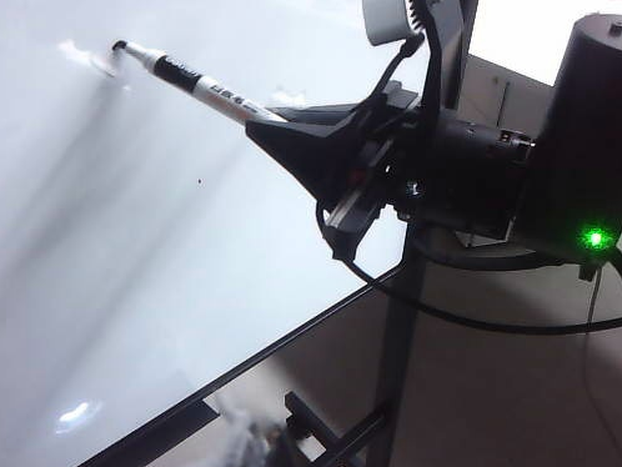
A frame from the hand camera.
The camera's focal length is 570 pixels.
more distant: the whiteboard near (33, 232) or pixel (125, 327): pixel (125, 327)
larger camera distance the marker pen near (199, 84) or pixel (28, 324): pixel (28, 324)
pixel (40, 212) camera range: 37.1 cm
